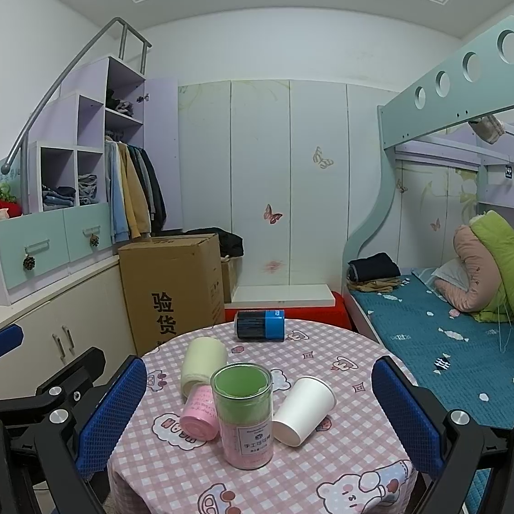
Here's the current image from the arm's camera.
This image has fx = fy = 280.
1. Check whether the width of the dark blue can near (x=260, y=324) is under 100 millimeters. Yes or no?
yes
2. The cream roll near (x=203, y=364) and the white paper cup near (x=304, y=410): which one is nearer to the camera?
the white paper cup
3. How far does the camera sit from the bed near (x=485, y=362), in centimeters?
82 centimeters
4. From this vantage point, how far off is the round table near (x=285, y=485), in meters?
0.28 meters
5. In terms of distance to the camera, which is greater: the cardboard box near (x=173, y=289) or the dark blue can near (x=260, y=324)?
the cardboard box
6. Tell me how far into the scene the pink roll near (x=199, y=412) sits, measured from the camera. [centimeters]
35 centimeters
